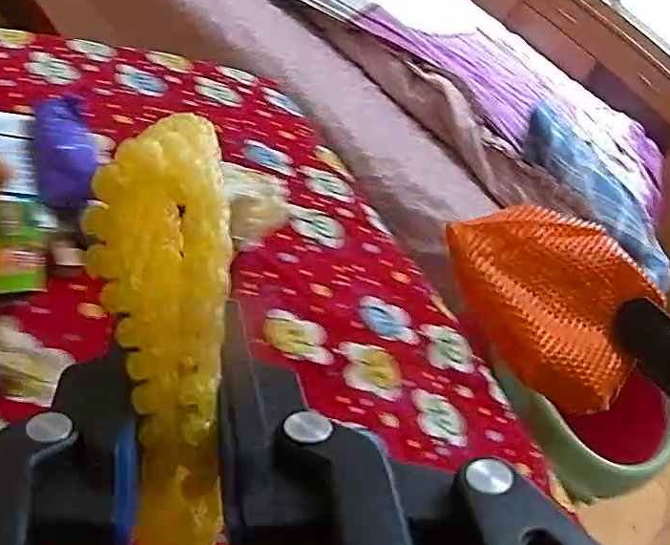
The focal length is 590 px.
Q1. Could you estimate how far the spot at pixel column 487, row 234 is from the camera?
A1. 229 millimetres

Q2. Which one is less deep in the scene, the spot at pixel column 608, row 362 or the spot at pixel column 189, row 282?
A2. The spot at pixel column 189, row 282

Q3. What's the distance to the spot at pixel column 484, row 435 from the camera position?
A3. 352 millimetres

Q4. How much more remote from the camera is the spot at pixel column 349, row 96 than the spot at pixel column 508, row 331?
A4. 705 millimetres

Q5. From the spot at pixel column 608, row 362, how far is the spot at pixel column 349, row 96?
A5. 786 millimetres

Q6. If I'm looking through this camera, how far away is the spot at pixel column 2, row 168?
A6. 219 millimetres

